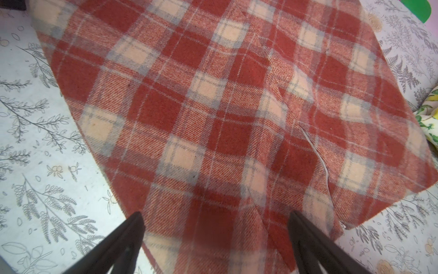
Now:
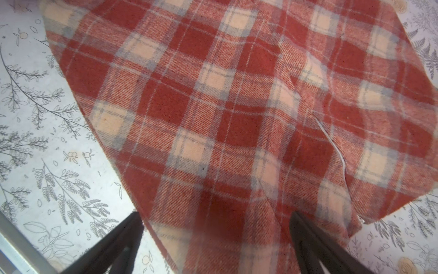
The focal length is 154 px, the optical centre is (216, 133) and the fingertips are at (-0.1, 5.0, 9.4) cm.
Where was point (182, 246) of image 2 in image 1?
[171, 255]
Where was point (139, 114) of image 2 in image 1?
[129, 120]
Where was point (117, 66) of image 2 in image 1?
[107, 70]
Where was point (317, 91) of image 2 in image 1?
[303, 103]
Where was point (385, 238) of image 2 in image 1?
[365, 242]
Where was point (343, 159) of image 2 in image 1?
[326, 168]
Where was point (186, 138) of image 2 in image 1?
[177, 145]
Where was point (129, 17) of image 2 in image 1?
[121, 19]
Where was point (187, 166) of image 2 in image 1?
[177, 174]
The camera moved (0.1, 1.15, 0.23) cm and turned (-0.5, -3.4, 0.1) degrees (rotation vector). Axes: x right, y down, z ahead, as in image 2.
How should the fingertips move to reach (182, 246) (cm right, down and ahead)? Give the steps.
Same point in image 1: (171, 255)
Lens distortion: small
Without the rotation = (171, 255) rotated by (0.5, 3.4, -0.1) degrees = (181, 251)
Parallax in y = 251 - 246 = 5 px, too small to triangulate
Depth by eye ~ 14.4 cm
Right of the camera ~ -3.1 cm
Down from the camera ~ 9.9 cm
Offset = (right, down, depth) - fingertips = (-3.1, 9.9, 14.4) - (-0.1, 5.0, 9.4) = (-3.0, 4.9, 5.0) cm
If I closed now, would that point be between the fingertips? no
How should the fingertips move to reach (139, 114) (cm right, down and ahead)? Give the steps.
Same point in image 1: (129, 120)
Lens distortion: small, but non-square pixels can throw off triangulation
Depth by eye ~ 16.5 cm
Right of the camera = (x - centre x) * depth / focal length = (139 - 216) * 16.5 / 154 = -8.2 cm
Down from the camera = (y - centre y) * depth / focal length = (114 - 133) * 16.5 / 154 = -2.0 cm
Offset = (right, down, depth) - fingertips = (-8.2, -2.0, 16.5) - (-0.1, 5.0, 9.4) = (-8.1, -7.0, 7.1) cm
If I closed now, would that point be between the fingertips? no
